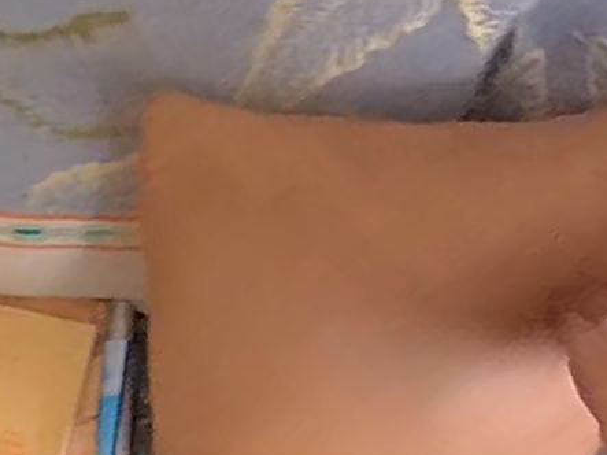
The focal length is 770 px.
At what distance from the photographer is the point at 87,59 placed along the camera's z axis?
569 millimetres

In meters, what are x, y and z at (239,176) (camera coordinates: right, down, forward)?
(-0.048, -0.034, 0.543)

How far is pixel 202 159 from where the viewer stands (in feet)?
1.780

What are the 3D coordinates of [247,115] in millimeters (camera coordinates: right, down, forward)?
(-44, -76, 555)

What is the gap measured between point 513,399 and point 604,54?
27.9 cm

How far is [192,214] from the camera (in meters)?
0.565

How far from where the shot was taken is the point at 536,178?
596 millimetres

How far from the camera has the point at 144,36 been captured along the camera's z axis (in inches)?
22.26

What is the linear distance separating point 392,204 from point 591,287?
14.4 centimetres

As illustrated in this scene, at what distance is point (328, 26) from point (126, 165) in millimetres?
180

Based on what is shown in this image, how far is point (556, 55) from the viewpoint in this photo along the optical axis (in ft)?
2.227

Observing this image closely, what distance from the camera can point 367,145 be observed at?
58.3 centimetres

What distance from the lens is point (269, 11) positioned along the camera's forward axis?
58.9cm

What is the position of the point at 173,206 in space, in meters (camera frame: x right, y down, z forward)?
(-0.098, -0.015, 0.562)

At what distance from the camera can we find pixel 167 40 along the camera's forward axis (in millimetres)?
569
